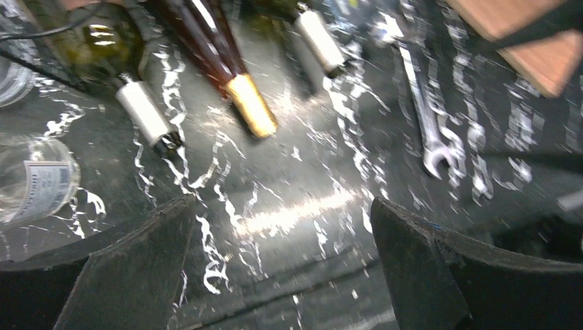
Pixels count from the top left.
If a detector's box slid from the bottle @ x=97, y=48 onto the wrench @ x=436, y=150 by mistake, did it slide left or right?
Right.
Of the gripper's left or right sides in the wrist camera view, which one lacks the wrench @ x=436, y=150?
Left.
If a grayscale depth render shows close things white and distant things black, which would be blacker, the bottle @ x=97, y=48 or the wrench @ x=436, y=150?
The wrench.
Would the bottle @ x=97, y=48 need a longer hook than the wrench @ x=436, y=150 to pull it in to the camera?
No.
